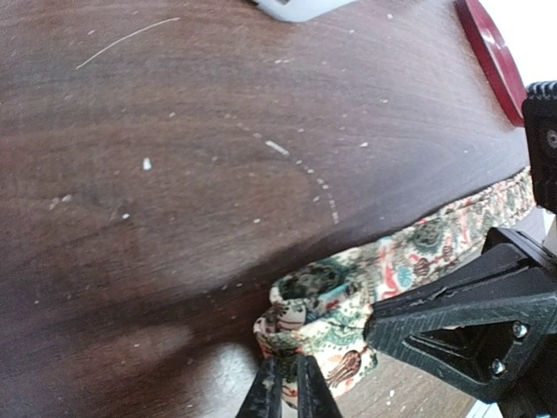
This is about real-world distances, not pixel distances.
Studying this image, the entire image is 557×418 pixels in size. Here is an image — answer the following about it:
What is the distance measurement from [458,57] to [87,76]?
15.62 inches

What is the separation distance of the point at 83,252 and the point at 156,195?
1.41 inches

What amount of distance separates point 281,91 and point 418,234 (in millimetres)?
126

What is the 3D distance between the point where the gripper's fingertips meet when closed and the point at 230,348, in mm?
31

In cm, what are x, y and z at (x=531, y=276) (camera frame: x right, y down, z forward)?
(10.1, 2.4, 9.0)

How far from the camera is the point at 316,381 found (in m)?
0.073

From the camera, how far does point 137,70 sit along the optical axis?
4.07 inches

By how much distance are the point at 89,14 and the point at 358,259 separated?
0.176 m

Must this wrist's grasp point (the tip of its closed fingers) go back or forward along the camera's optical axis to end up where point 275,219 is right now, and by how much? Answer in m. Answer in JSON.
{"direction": "forward", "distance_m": 0.037}

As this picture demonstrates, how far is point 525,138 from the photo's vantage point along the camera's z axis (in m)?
0.470

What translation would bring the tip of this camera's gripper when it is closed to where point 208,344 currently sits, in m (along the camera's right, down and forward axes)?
(-0.033, -0.001, 0.015)

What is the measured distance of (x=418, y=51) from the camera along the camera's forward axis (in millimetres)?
233

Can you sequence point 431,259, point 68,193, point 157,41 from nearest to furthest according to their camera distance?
point 68,193 < point 157,41 < point 431,259

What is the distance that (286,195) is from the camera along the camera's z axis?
0.135 metres

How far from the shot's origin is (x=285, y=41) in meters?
0.147

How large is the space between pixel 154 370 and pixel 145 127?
9.6 centimetres

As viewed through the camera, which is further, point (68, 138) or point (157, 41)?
point (157, 41)

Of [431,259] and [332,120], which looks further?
[431,259]

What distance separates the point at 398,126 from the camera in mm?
191

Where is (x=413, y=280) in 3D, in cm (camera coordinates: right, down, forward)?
(7.8, 3.9, 16.6)

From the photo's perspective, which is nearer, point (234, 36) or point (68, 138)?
point (68, 138)

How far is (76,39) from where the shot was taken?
8.8cm

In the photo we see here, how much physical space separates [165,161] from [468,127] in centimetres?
30.5

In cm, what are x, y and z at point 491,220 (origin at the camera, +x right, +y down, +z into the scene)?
(21.3, 0.3, 25.5)

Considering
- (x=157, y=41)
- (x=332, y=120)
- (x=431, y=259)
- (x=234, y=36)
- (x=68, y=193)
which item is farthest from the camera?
(x=431, y=259)

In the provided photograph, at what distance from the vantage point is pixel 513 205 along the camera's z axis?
311 millimetres

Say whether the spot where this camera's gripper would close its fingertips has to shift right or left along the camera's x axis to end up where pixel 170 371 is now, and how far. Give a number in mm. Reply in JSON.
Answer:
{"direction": "left", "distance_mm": 47}
